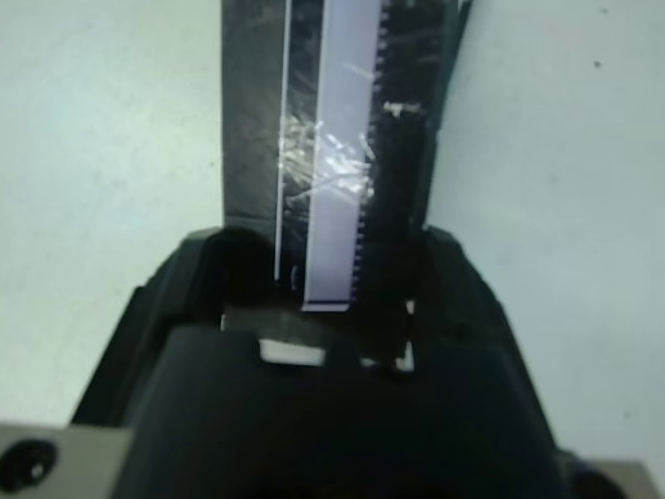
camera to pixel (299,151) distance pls 9.6 cm
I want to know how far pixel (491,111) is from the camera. 16.4 cm
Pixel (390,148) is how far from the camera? 9.6 cm
